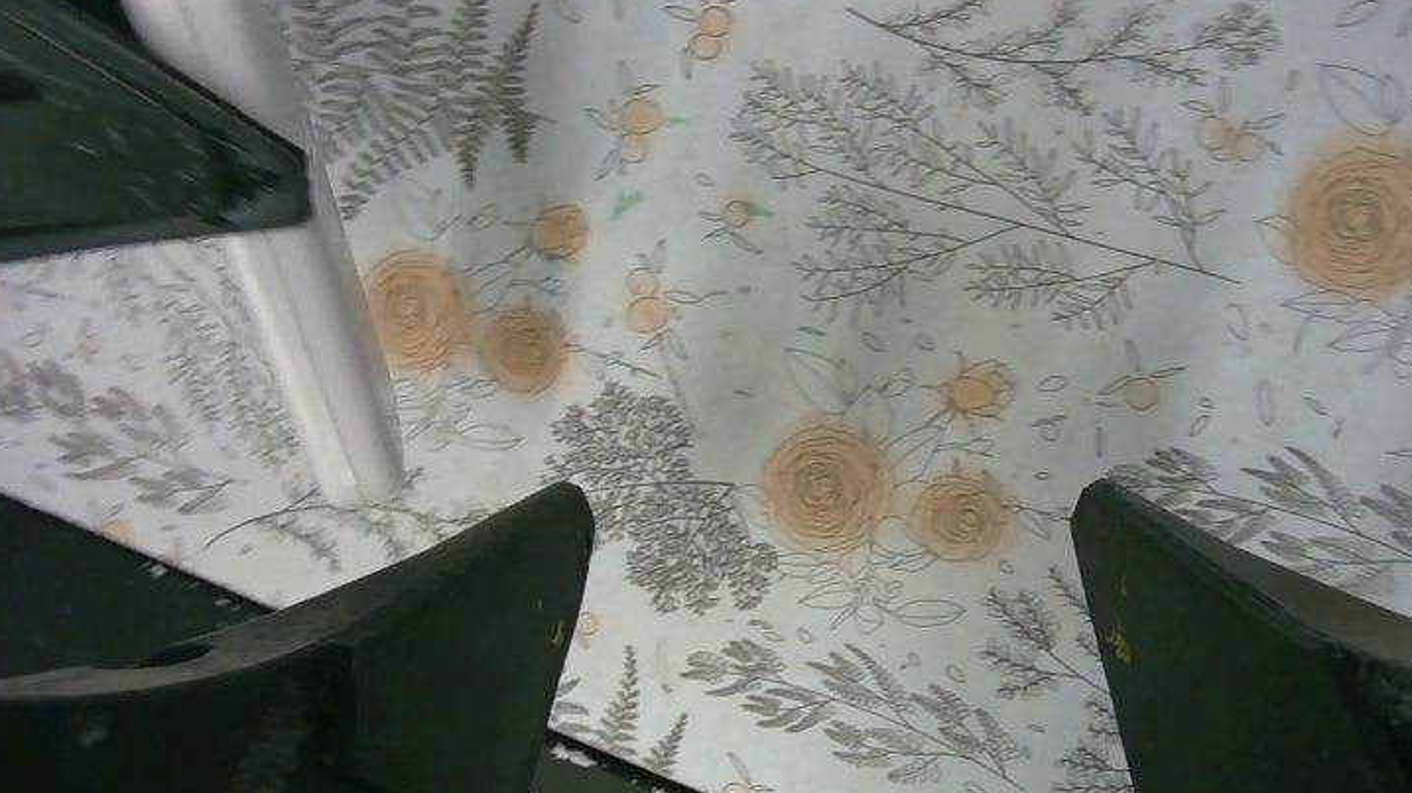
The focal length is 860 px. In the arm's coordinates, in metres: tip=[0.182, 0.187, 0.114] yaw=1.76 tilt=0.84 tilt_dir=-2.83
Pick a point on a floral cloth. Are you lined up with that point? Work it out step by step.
Floral cloth: at (893, 221)
Spot straight below the gripper: (885, 442)
Offset right in the picture: about 0.003 m
Offset up in the picture: about 0.067 m
Picture right, in the arm's axes = (cos(yaw), sin(yaw)) = (cos(1.76), sin(1.76)) = (-0.188, 0.982)
Picture up, in the arm's axes = (-sin(yaw), cos(yaw)) = (-0.982, -0.188)
Move = offset right * picture right + offset up * picture up = 0.003 * (-0.188, 0.982) + 0.067 * (-0.982, -0.188) = (-0.066, -0.010) m
New position = tip + move = (0.182, 0.187) + (-0.066, -0.010) = (0.116, 0.177) m
Length of the move = sqrt((-0.066)^2 + (-0.010)^2) = 0.067 m
Lined up (within 0.02 m)? 0.067 >= 0.02, so no
